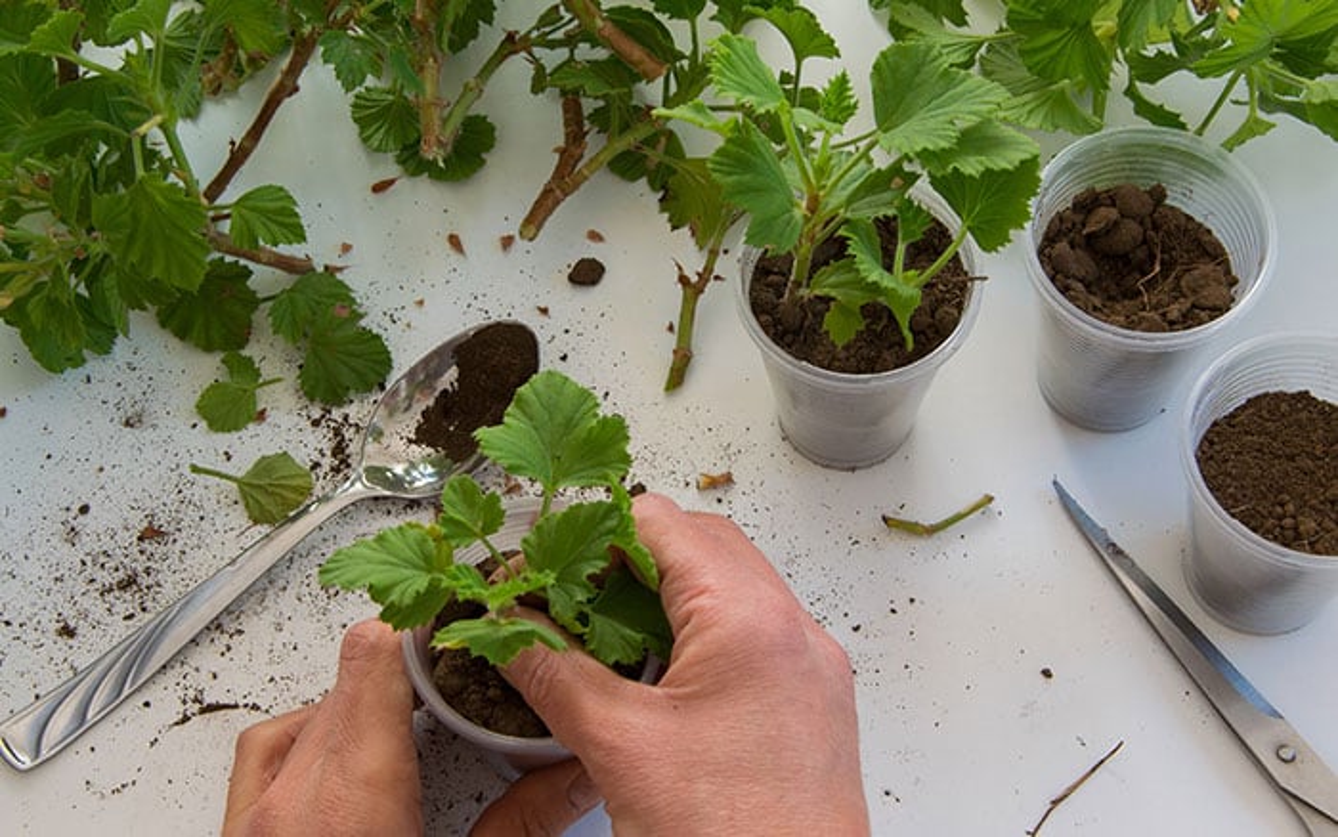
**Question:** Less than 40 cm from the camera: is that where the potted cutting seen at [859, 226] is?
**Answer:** No.

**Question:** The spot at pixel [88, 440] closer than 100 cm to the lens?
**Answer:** Yes.

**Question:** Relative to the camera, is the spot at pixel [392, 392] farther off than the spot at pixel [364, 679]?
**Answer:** Yes.

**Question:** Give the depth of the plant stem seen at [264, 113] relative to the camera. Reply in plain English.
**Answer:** Its depth is about 63.0 cm.

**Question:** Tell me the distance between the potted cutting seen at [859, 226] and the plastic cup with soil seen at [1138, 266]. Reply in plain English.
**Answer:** Estimated: 11.4 cm.

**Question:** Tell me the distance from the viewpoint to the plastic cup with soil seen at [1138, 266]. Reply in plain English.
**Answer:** Estimated at 58.7 cm.

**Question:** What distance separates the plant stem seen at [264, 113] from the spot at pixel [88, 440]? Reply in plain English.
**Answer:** Estimated: 12.0 cm.

